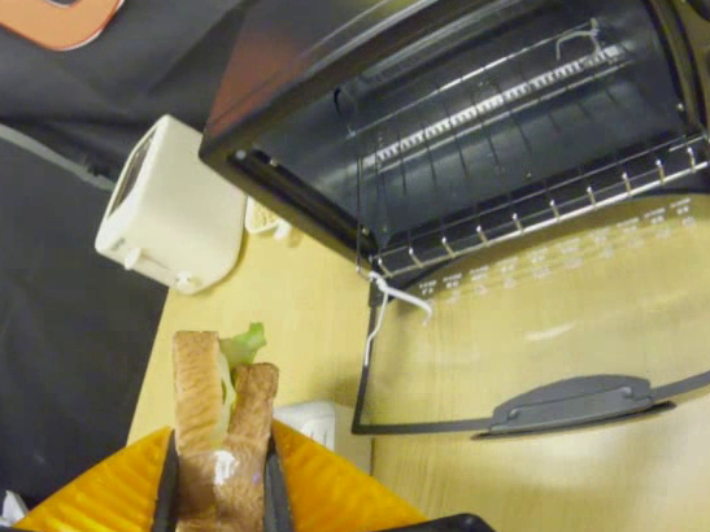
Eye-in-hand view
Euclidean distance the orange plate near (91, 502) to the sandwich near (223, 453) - 4.2 cm
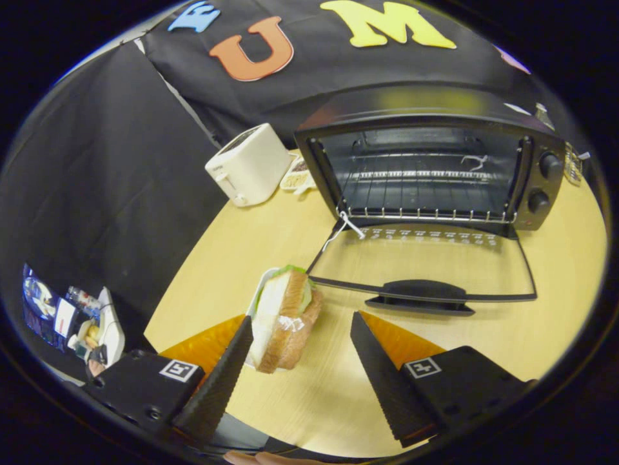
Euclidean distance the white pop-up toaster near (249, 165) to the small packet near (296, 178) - 12.5 cm
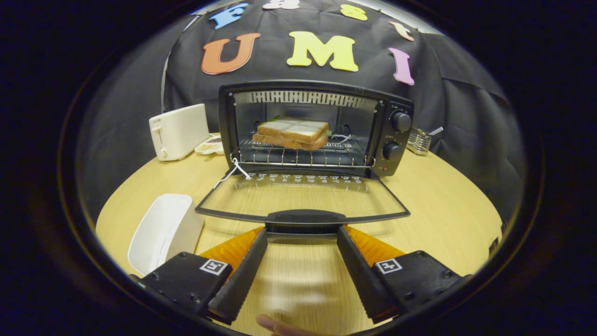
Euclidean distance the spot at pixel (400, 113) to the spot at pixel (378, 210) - 18.1 cm
